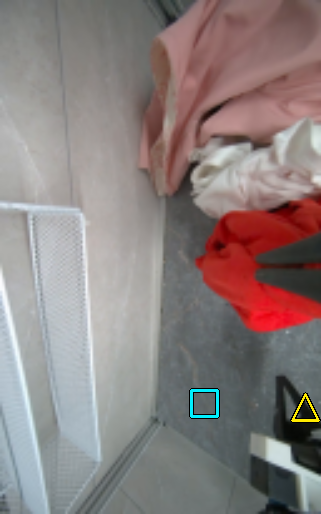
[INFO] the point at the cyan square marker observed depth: 52.4 centimeters.
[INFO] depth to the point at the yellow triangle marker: 25.9 centimeters.
